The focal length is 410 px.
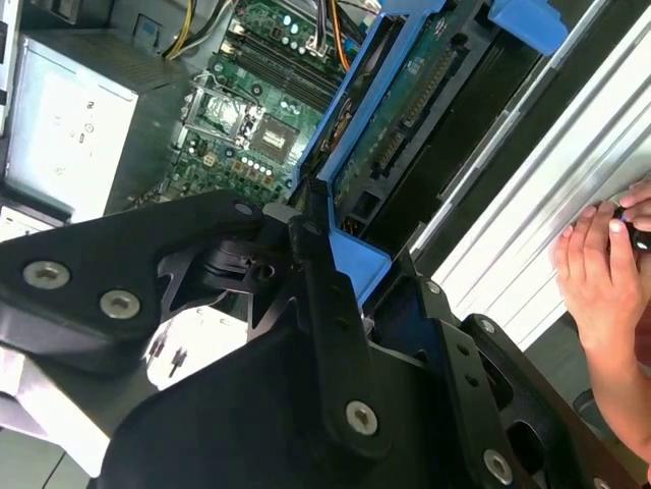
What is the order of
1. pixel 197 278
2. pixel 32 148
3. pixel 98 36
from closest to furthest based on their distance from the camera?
pixel 197 278 < pixel 32 148 < pixel 98 36

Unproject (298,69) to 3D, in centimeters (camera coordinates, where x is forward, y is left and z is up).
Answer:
(39.4, 2.4, 16.9)

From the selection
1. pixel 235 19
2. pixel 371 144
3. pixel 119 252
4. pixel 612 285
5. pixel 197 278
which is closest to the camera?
pixel 119 252

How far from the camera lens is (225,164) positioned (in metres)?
0.451

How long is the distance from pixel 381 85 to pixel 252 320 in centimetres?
8.9

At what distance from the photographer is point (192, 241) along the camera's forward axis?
3.54 inches

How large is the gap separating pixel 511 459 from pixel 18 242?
0.302ft

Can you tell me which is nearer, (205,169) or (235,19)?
(235,19)

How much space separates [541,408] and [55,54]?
338mm

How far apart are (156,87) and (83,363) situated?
0.301 meters

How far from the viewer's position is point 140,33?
399mm

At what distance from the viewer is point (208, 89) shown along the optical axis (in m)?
0.395

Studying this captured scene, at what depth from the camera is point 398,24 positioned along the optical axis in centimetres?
16.4

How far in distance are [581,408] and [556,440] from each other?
810mm

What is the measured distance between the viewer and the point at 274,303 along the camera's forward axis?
10.3 cm

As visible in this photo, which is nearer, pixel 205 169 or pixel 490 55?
pixel 490 55

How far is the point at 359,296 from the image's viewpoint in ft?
0.411

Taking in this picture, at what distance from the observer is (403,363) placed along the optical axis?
8.8 centimetres

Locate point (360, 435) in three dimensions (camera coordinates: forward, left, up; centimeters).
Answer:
(6.0, -0.6, -2.9)

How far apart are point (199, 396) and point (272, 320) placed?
0.038 meters

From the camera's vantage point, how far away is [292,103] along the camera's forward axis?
41.6 cm

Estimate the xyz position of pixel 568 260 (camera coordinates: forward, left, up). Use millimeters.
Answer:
(487, -297, -21)

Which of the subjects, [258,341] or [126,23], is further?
[126,23]
